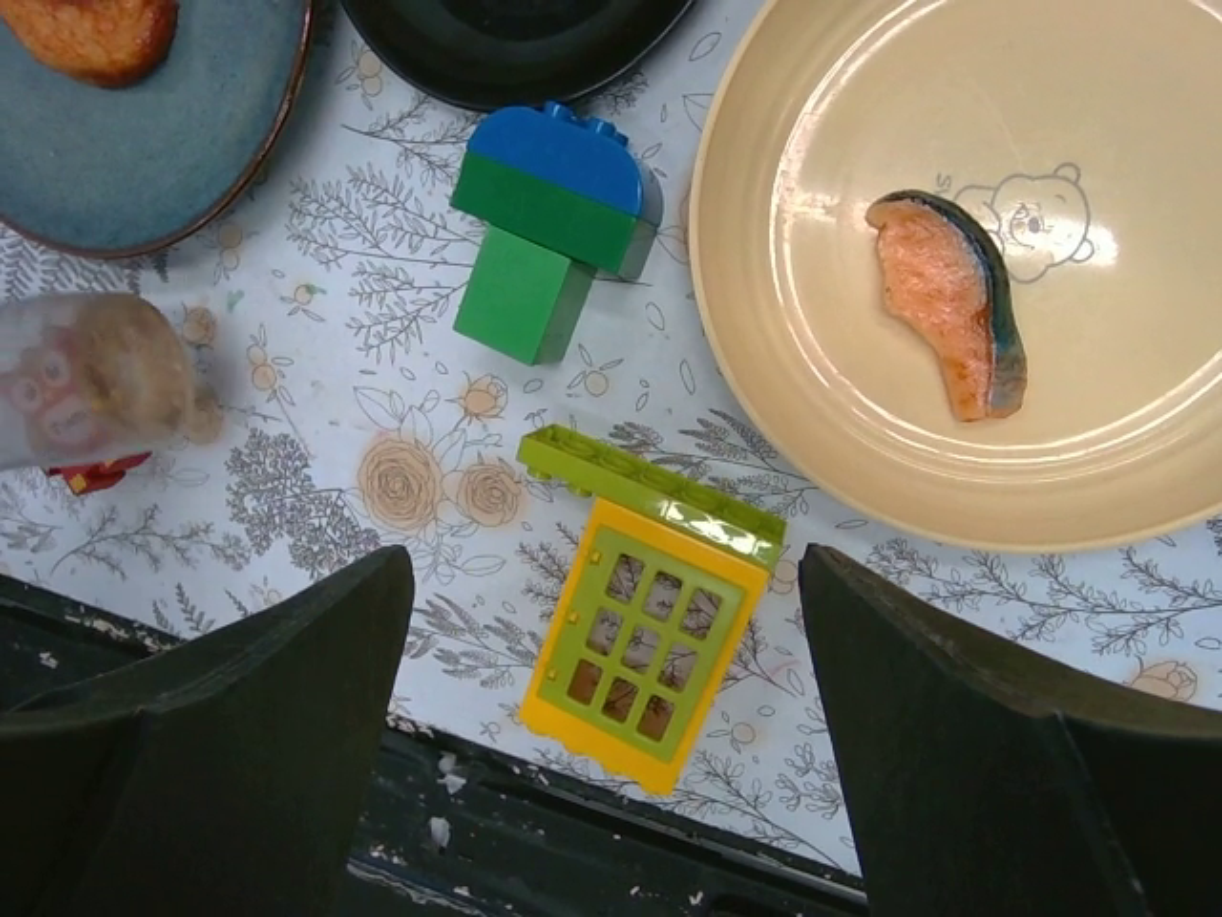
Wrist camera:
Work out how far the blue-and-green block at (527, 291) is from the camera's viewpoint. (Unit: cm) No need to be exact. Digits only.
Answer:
25
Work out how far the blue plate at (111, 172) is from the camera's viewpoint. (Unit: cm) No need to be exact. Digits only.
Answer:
31
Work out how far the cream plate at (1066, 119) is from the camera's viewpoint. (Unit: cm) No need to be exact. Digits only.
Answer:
22
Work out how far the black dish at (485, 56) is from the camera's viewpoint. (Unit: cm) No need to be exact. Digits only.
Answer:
26
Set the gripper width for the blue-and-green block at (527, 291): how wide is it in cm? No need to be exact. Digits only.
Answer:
4
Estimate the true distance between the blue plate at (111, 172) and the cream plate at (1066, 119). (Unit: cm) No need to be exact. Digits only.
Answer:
36
